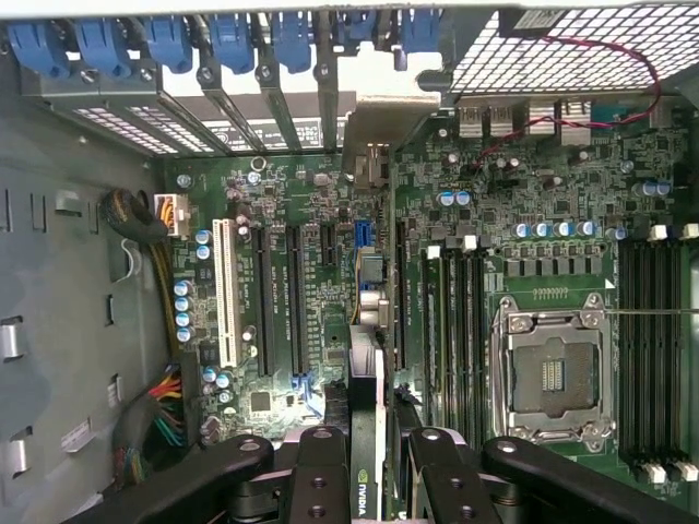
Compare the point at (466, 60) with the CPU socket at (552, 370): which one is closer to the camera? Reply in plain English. Depth-wise, of the point at (466, 60) and the CPU socket at (552, 370), the nearer is the point at (466, 60).
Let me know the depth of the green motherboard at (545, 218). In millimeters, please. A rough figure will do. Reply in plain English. From where the picture was taken, the green motherboard at (545, 218) is about 264 millimetres away.
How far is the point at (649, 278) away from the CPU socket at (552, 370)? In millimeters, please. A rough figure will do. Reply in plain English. Between the point at (649, 278) and the CPU socket at (552, 370), the distance is 83 millimetres.
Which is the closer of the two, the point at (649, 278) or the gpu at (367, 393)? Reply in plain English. Of the point at (649, 278) and the gpu at (367, 393), the camera is closer to the gpu at (367, 393).
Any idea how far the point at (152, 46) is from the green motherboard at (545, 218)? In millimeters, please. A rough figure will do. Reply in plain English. Going straight from the point at (152, 46) to the green motherboard at (545, 218) covers 228 millimetres.
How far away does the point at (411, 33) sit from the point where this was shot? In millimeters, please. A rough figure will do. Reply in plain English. The point at (411, 33) is at a depth of 137 millimetres.
